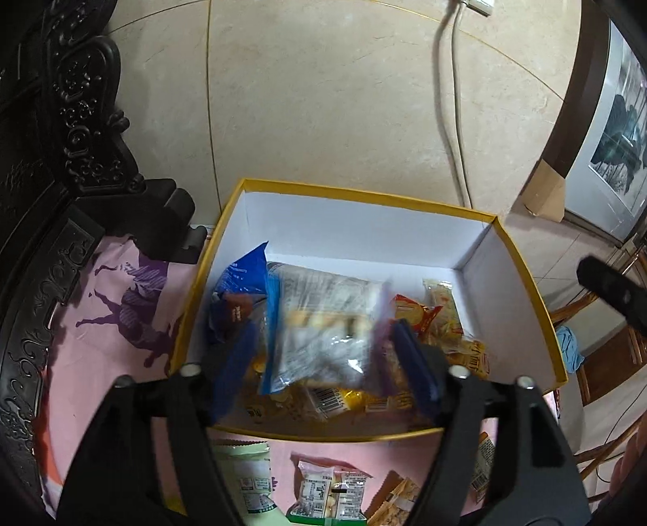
<question>Camera-wise, pixel (116,225) or pixel (389,66), which is closer?</question>
<answer>Pixel (389,66).</answer>
<question>Camera-wise, pixel (229,127) or pixel (521,274), which is closer?</question>
<answer>Pixel (521,274).</answer>
<question>Camera-wise, pixel (316,158) or pixel (462,340), which is closer?</question>
<answer>Pixel (462,340).</answer>
<question>What depth does the camera see pixel (277,103) at (inches)?</question>
<answer>Approximately 9.3 inches.</answer>
<question>How far is pixel (229,127) away from pixel (316,158) (inches)?</question>
<answer>Approximately 4.5 inches.</answer>
